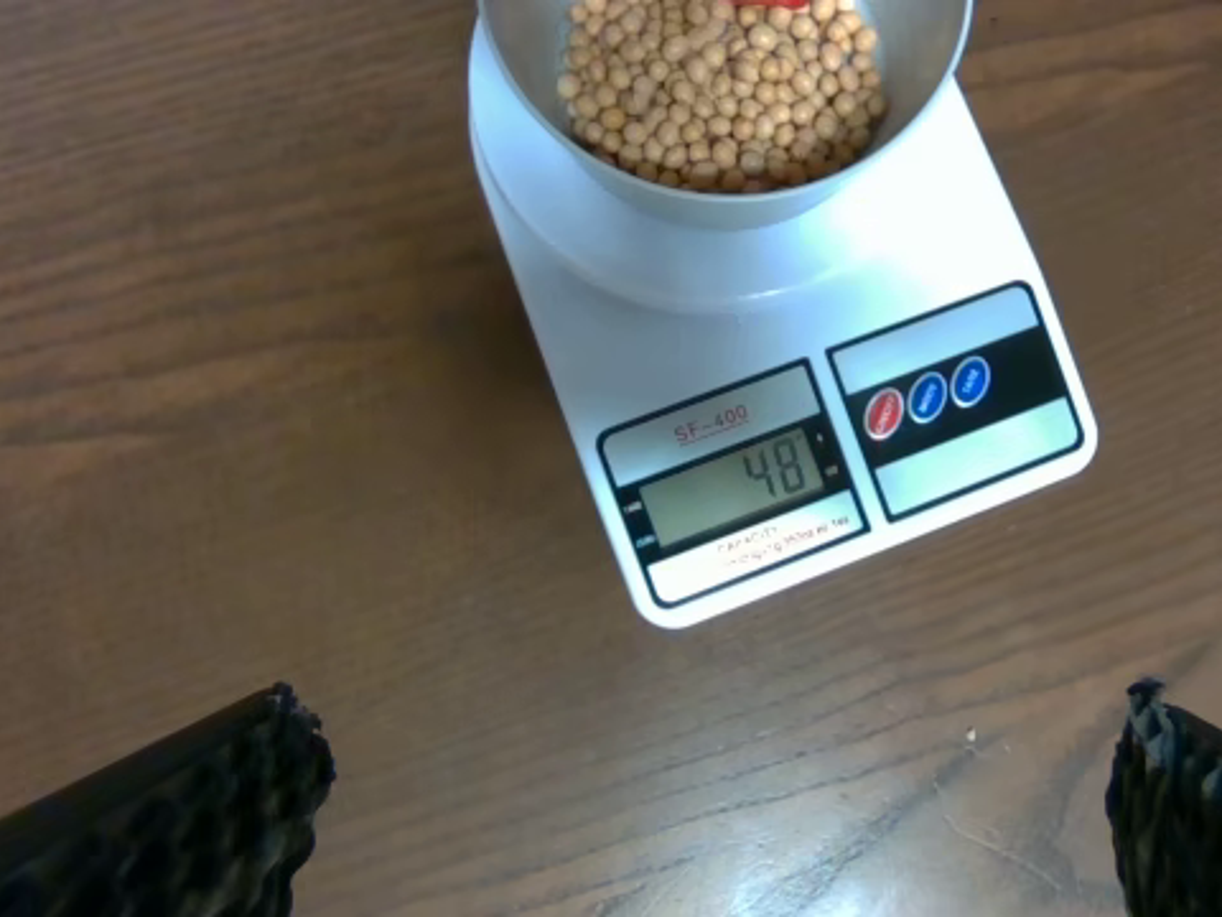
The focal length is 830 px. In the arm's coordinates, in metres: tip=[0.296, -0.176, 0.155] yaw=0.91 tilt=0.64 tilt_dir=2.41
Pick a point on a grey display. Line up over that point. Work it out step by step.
Grey display: at (744, 485)
Going straight down, the gripper lands at: (692, 663)
Offset right in the picture ~ 0.014 m
Offset up in the picture ~ 0.053 m
Picture right, in the arm's axes = (cos(yaw), sin(yaw)) = (cos(0.91), sin(0.91)) = (0.614, 0.790)
Picture up, in the arm's axes = (-sin(yaw), cos(yaw)) = (-0.790, 0.614)
Move = offset right * picture right + offset up * picture up = 0.014 * (0.614, 0.790) + 0.053 * (-0.790, 0.614) = (-0.033, 0.044) m
New position = tip + move = (0.296, -0.176) + (-0.033, 0.044) = (0.263, -0.132) m
Distance to move = sqrt((-0.033)**2 + 0.044**2) = 0.055 m
Lined up before the move (within 0.02 m)? 0.055 >= 0.02, so no
